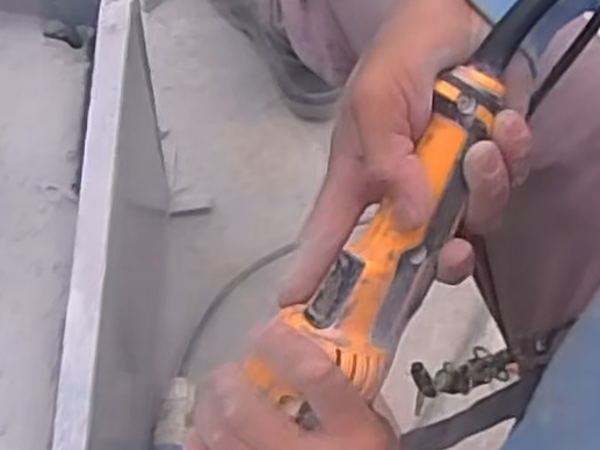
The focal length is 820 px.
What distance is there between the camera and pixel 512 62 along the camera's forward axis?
1.228 ft

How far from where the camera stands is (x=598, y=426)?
1.089ft

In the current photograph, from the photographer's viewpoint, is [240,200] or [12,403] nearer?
[12,403]

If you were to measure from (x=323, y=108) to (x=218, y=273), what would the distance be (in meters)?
0.233

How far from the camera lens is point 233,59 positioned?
1.068m

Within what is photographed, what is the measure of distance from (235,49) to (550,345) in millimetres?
676

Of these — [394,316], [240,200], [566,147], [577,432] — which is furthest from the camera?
[240,200]

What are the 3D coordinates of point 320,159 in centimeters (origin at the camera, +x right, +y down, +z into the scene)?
(2.4, -7.9, 102.9)

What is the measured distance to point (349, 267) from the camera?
0.380 metres

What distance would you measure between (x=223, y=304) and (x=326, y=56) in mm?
353

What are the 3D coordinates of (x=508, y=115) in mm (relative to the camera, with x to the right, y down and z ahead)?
(88, -46, 367)

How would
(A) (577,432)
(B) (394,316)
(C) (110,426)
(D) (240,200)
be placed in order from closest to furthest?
(A) (577,432) → (B) (394,316) → (C) (110,426) → (D) (240,200)

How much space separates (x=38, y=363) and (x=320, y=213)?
234 millimetres

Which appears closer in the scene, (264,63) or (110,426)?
(110,426)

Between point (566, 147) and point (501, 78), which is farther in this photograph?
point (566, 147)

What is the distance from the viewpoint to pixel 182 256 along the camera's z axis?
975 millimetres

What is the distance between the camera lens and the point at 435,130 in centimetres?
36.9

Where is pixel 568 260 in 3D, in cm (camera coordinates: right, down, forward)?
(15.6, 2.2, 50.1)

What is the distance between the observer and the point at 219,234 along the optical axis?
3.218 feet

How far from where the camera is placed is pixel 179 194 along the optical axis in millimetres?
983

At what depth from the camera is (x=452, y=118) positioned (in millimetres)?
364

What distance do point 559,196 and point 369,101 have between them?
0.187 metres

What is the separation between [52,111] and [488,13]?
0.319m
